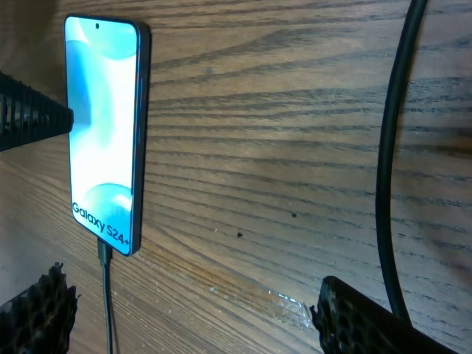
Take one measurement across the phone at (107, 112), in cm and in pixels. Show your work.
Real span: about 15.4 cm
Edges: (107, 18), (107, 242)
Apparent span = 242 - 18 = 224 px
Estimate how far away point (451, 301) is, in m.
0.12
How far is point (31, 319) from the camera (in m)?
0.07
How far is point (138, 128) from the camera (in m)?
0.20
